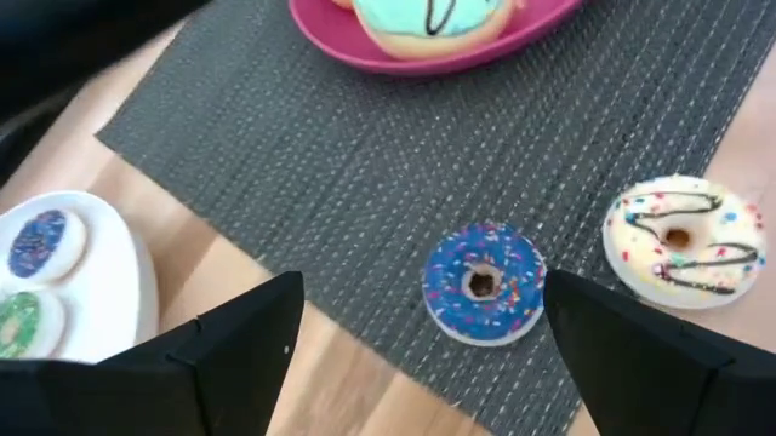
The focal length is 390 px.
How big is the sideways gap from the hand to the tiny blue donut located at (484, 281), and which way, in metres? right 0.028
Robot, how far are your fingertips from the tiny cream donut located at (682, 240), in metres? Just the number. 0.101
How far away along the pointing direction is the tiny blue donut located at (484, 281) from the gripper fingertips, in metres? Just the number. 0.046
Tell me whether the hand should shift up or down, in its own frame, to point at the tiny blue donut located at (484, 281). down
